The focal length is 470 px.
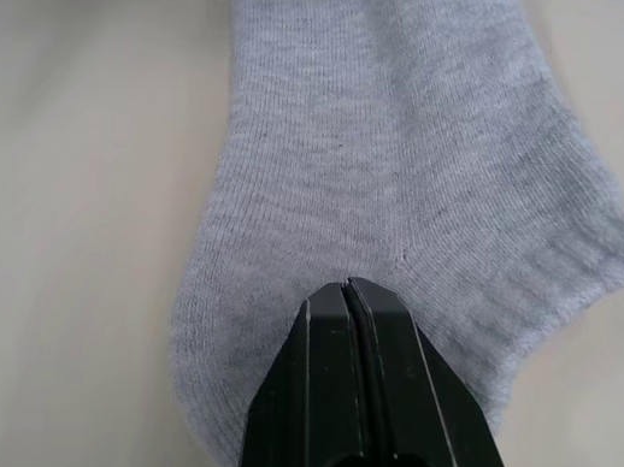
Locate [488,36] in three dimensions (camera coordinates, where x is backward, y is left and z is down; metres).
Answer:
(-0.115, -0.043, -0.048)

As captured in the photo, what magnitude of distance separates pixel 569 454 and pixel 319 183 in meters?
0.073

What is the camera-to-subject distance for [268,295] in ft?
0.324

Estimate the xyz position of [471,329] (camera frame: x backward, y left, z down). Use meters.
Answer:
(-0.084, -0.029, 0.017)

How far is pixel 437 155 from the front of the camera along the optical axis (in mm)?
106

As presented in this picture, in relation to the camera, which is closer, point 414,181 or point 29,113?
point 414,181

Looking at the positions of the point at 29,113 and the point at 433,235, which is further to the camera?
the point at 29,113

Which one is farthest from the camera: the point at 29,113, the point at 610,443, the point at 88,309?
the point at 29,113

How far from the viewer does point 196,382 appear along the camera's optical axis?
0.296 ft

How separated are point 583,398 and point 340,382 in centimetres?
4.9

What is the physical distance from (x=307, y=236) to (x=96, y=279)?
5.3 centimetres

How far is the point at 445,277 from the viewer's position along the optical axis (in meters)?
0.092

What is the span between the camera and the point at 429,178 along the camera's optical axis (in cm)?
10.4

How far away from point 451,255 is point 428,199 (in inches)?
0.58

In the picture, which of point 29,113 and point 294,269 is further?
point 29,113

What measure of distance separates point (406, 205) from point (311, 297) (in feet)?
0.117

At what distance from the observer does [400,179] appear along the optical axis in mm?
107

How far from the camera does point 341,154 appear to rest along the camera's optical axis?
0.374ft

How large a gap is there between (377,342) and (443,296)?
0.028 m

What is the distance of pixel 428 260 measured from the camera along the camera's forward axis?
0.313ft

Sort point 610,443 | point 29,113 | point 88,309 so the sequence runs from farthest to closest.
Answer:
point 29,113 → point 88,309 → point 610,443

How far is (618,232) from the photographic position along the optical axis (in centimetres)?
8.2

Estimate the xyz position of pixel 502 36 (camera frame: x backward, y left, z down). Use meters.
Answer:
(-0.114, -0.046, -0.048)
